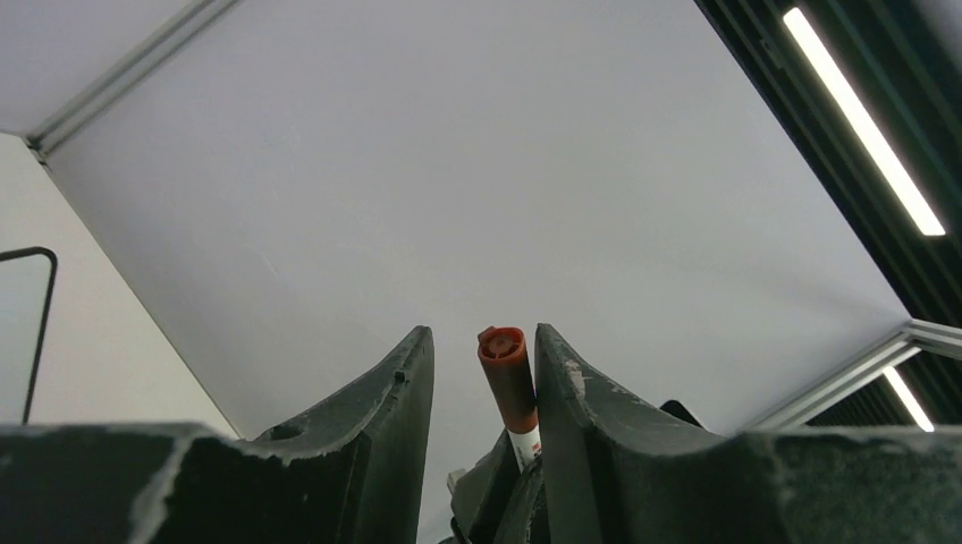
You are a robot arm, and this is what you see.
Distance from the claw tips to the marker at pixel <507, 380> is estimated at 1.1 in.
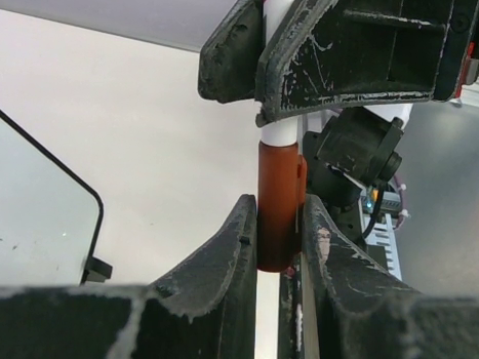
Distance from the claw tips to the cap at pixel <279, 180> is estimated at 1.2 in.
